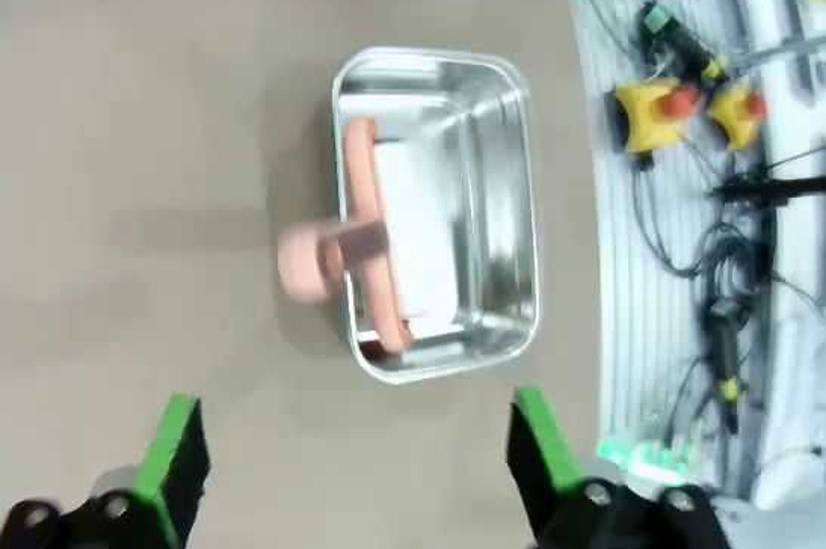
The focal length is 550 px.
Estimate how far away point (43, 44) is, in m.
0.277
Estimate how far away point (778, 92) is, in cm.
73.9
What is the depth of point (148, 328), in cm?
30.7
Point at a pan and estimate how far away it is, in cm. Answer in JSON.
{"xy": [473, 216], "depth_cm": 37.5}
